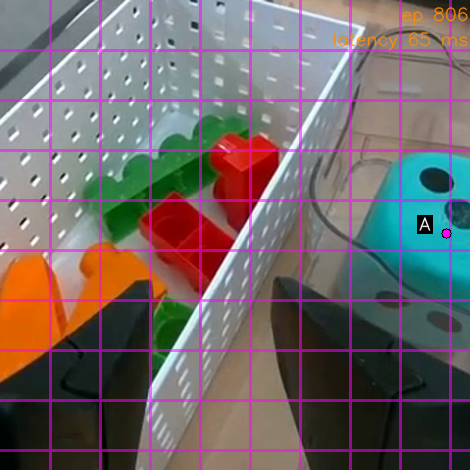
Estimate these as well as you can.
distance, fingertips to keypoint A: 6.7 inches.
